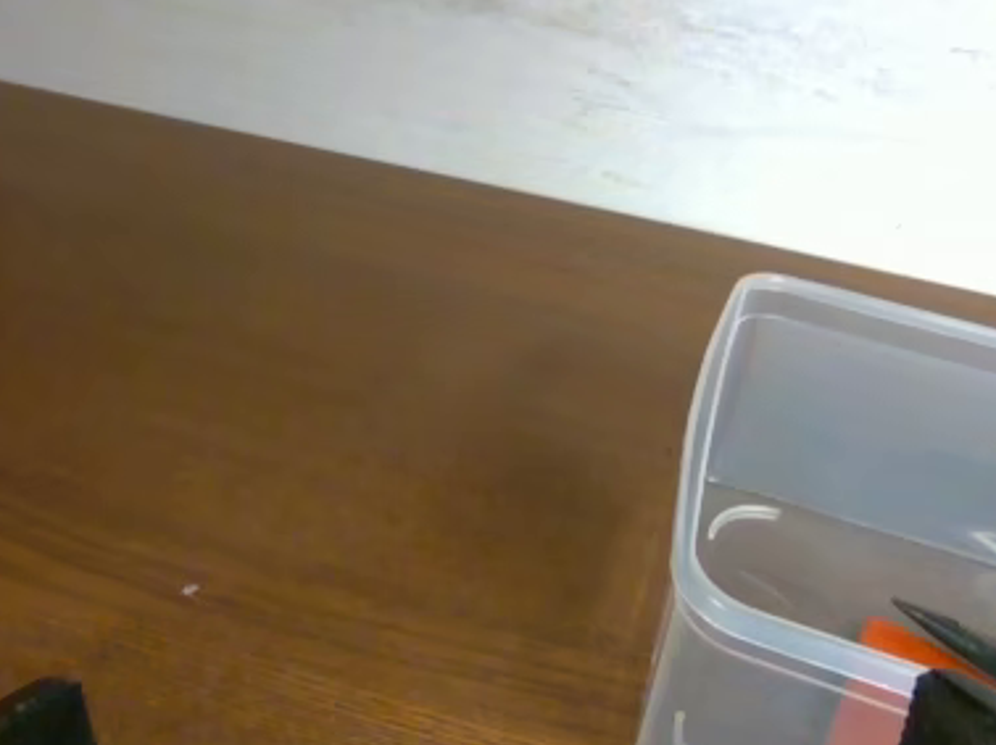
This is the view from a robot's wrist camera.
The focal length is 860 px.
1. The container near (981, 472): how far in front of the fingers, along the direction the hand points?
233 millimetres
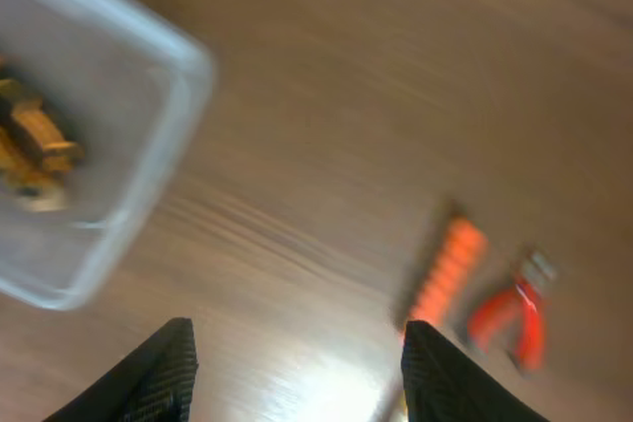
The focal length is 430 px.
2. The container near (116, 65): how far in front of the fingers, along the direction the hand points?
280 millimetres
